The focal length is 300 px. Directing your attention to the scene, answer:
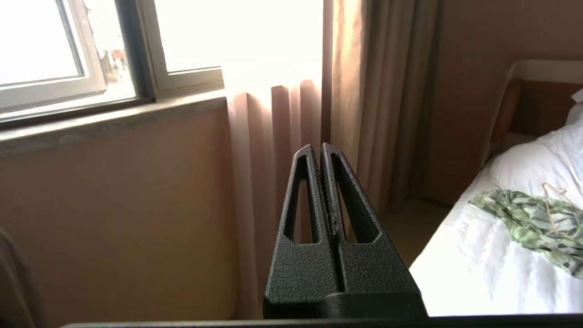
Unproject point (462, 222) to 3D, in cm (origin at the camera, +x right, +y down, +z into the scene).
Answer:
(65.6, 21.1, 111.2)

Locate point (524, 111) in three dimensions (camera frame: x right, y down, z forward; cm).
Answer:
(131.9, -31.7, 163.7)

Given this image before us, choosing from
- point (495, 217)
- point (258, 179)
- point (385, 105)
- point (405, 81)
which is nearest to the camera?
point (258, 179)

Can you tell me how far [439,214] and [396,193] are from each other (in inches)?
13.64

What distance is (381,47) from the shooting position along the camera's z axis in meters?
1.196

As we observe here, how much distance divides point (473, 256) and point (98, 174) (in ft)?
3.626

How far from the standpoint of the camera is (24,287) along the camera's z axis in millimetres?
638

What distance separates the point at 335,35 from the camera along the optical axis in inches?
41.30

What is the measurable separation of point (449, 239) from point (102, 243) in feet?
3.515

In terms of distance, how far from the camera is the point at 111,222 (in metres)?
0.743

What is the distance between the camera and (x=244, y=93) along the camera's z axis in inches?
34.31

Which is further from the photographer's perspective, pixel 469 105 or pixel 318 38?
pixel 469 105

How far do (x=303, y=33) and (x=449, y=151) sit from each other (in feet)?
5.171

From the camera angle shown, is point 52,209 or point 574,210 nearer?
point 52,209

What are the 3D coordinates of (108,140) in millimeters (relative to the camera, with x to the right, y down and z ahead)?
(-429, -64, 693)

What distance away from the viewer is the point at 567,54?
1.489m

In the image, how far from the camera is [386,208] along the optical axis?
209.0 cm

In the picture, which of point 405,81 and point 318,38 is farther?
point 405,81

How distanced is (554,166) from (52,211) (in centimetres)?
163.8

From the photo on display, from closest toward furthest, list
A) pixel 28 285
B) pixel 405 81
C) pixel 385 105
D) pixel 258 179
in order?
pixel 28 285
pixel 258 179
pixel 385 105
pixel 405 81

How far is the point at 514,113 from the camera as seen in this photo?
159.8 cm

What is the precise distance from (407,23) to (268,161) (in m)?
1.098

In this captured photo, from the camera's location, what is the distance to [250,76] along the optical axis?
86.8cm
